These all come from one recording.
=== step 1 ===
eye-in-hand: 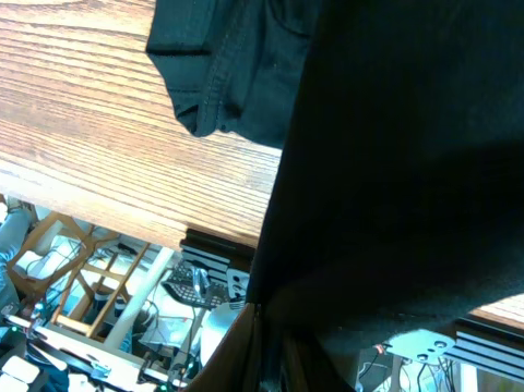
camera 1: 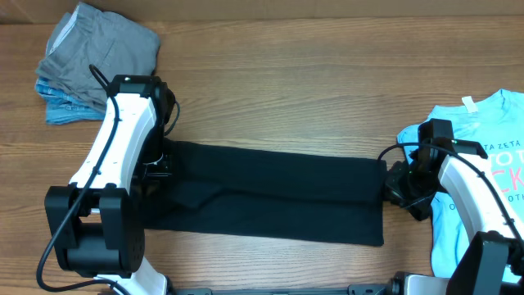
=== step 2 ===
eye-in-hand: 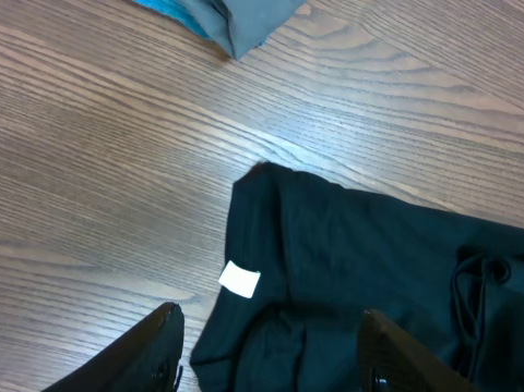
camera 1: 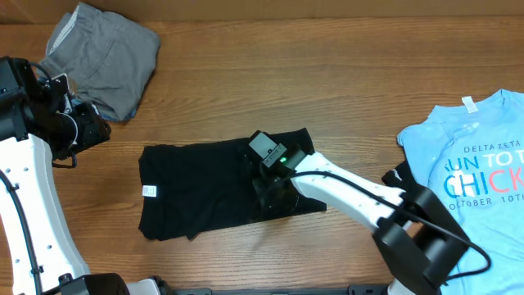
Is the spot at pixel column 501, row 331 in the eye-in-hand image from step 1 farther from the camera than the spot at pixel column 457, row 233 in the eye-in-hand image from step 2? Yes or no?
no
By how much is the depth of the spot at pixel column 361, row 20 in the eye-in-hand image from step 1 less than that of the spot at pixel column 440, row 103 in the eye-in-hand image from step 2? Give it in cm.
21.2
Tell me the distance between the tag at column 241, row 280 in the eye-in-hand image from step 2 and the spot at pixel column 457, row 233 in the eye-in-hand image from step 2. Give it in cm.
23.0
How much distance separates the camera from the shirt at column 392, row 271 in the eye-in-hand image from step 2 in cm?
35.2
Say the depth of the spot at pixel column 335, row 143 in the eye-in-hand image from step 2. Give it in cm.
33.6
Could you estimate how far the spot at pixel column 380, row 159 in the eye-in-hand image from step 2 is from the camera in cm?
34.5
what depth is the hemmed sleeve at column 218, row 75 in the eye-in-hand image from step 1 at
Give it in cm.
16.9
